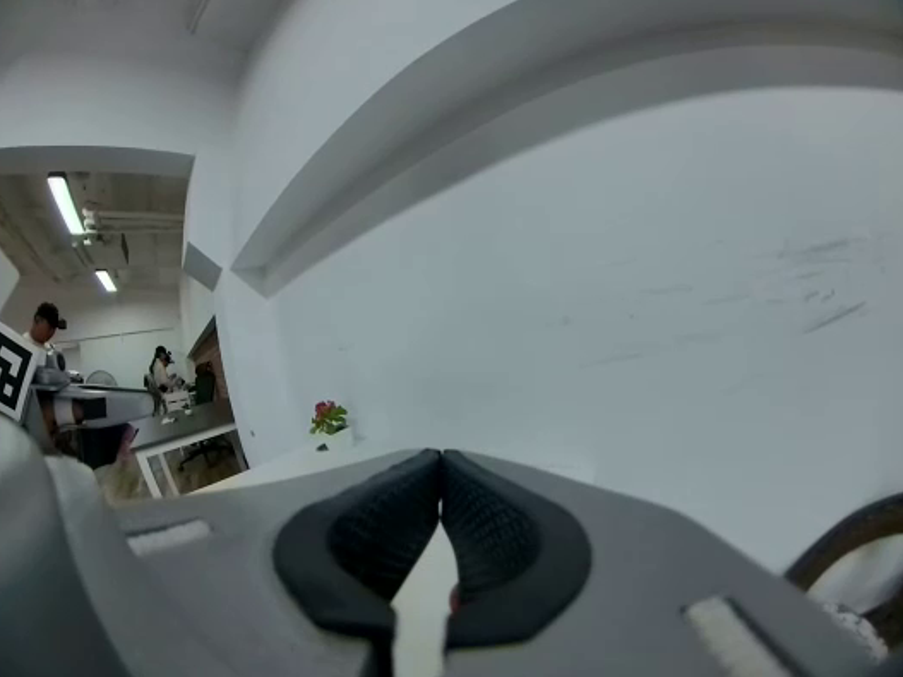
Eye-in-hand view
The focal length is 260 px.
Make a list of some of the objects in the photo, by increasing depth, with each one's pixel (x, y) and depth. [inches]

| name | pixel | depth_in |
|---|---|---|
| white desk | [305, 460] | 24.8 |
| potted plant red flowers | [329, 425] | 25.4 |

